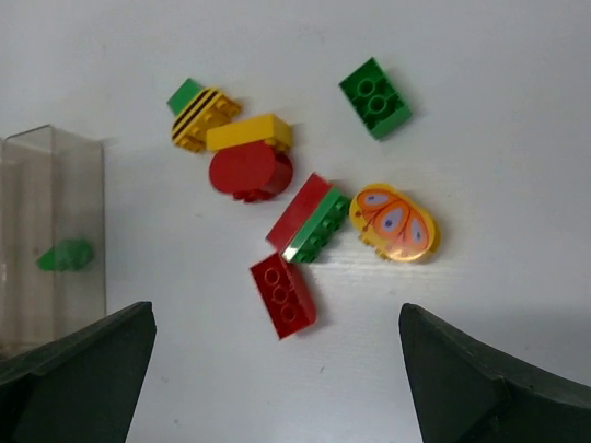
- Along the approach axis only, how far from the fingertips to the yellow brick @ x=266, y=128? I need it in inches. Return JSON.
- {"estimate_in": 8.3}
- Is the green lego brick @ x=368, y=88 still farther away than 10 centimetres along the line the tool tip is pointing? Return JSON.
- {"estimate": true}
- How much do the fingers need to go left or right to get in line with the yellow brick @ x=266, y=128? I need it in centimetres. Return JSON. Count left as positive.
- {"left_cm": 1.5}
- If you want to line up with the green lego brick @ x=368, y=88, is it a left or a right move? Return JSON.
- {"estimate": "right"}
